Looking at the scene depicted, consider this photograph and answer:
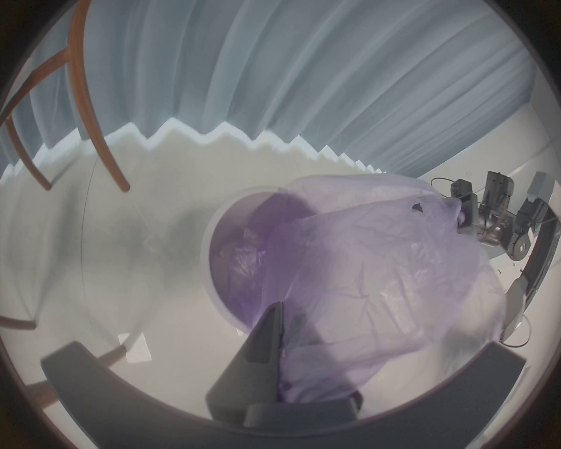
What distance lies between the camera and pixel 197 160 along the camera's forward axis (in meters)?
0.45

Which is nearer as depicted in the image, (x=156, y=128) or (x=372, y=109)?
(x=156, y=128)

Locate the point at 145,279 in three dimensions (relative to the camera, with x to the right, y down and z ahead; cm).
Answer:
(-32.5, 13.0, 27.6)

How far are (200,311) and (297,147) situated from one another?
0.82 meters

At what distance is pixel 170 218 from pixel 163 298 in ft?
0.68

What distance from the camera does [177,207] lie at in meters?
0.38

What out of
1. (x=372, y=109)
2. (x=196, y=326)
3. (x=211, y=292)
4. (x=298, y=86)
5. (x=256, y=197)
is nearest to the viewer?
(x=211, y=292)

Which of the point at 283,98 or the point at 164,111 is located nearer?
the point at 164,111

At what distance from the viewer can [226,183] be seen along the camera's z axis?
47.9cm

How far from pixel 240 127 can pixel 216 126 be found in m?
0.10

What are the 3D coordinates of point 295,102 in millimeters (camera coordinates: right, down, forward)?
(60, -487, 497)

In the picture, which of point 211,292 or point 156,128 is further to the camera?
point 156,128

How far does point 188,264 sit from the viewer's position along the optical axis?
13.60 inches

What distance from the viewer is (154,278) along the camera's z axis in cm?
28.9

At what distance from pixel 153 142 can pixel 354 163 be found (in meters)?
1.23

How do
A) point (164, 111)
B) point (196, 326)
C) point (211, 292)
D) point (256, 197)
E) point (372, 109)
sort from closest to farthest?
point (211, 292) → point (256, 197) → point (196, 326) → point (164, 111) → point (372, 109)

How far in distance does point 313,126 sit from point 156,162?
27.54 inches

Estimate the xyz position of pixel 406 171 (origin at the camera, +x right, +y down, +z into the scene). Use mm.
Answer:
(1463, -627, 1386)

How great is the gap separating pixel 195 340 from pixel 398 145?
1.53m

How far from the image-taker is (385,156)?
100.4cm

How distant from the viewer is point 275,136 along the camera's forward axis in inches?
25.95

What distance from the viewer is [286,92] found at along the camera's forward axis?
47.3cm

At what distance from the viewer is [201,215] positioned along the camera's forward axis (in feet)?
1.32
